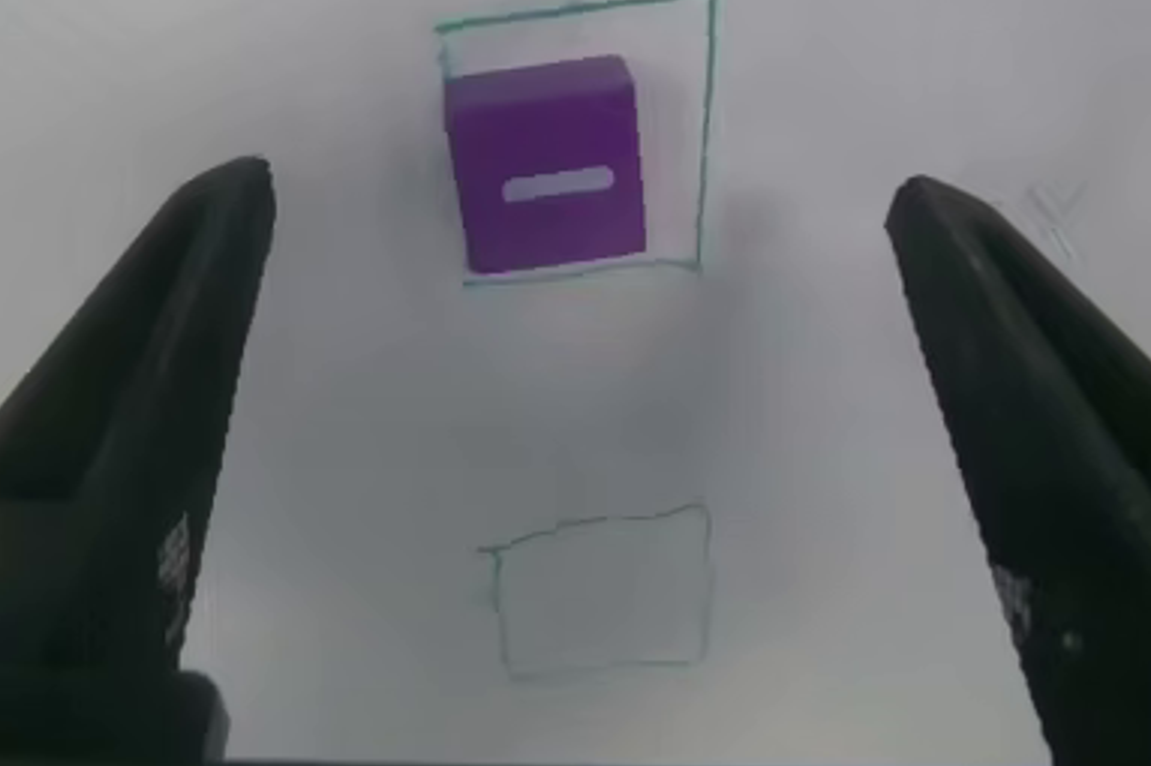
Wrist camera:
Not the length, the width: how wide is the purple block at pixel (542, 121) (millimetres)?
29 millimetres

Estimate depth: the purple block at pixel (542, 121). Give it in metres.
0.150 metres

